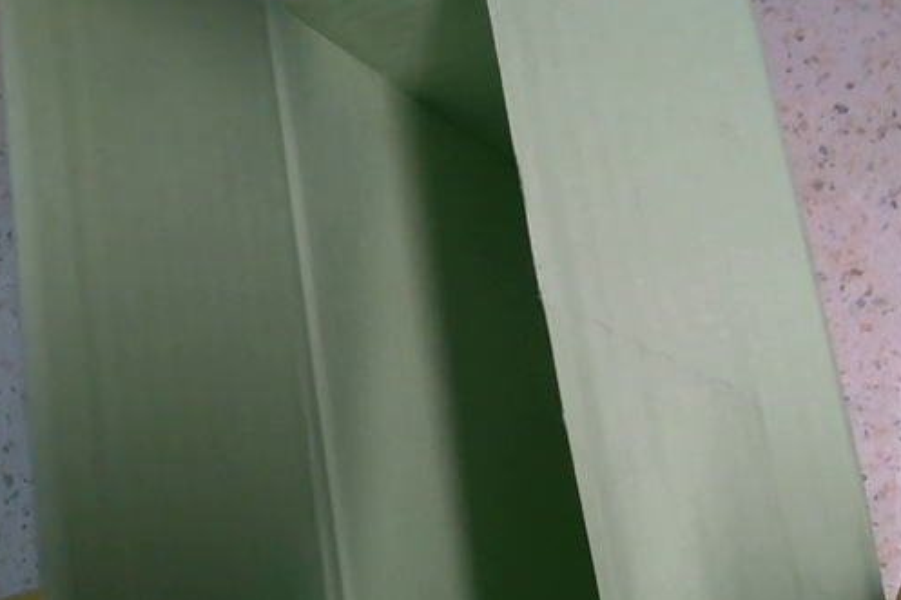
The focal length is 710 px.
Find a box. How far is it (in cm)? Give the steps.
Pixel: (677, 367)
Edges: (29, 377), (821, 320)
Apparent size = √((821 - 29)² + (377 - 320)²) = 794 px
Actual size ≈ 8.6 cm
Depth = focal length · actual size / apparent size = 710 · 8.6 / 794 = 7.7 cm
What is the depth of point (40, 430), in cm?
6.8
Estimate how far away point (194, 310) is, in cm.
8.7
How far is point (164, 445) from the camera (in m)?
0.08
